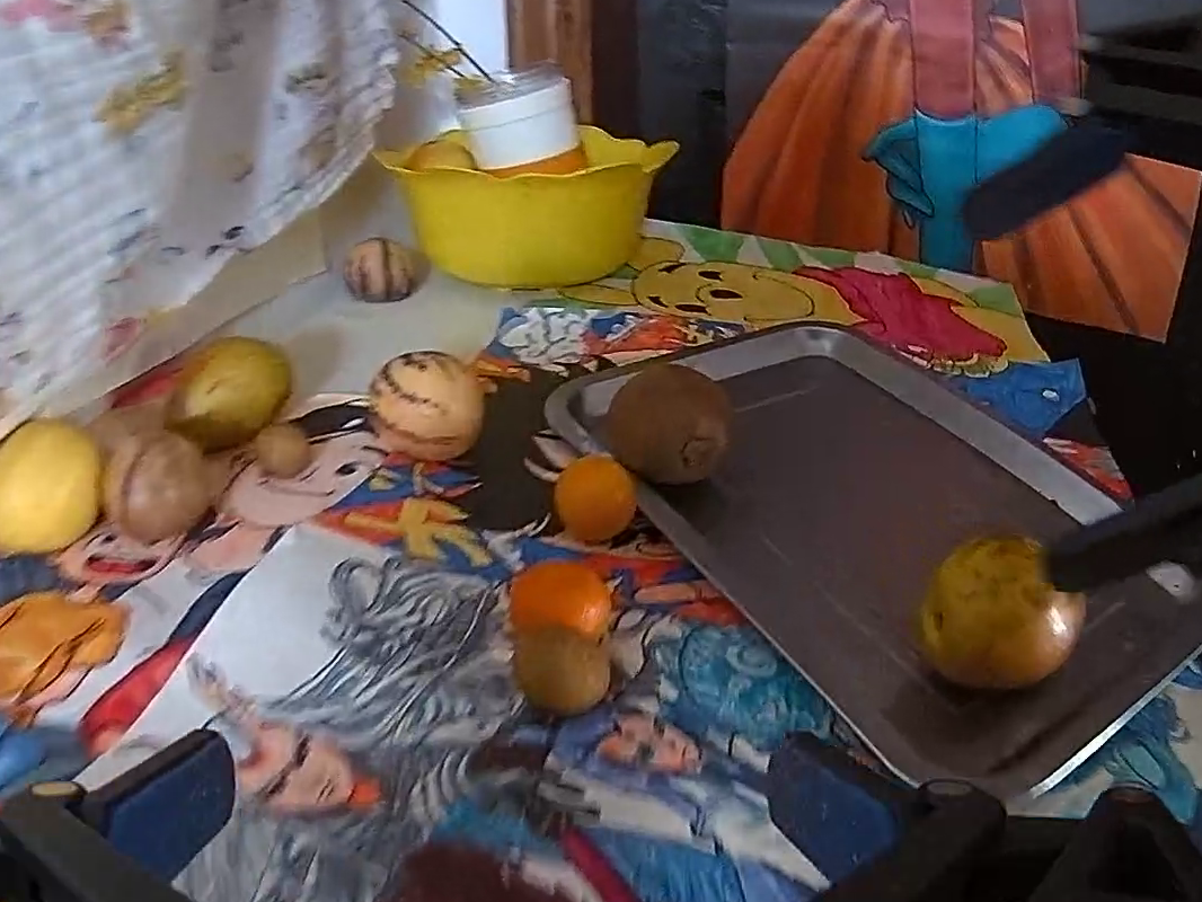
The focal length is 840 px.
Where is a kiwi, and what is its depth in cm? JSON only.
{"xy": [668, 423], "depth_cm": 34.4}
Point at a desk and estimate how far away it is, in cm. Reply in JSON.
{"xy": [292, 609], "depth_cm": 28.8}
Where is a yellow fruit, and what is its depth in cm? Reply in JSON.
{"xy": [1000, 612], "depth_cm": 22.2}
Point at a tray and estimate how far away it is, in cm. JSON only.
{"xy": [854, 521], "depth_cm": 33.5}
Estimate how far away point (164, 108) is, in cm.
32.7
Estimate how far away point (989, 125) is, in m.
0.721
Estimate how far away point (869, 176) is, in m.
0.804
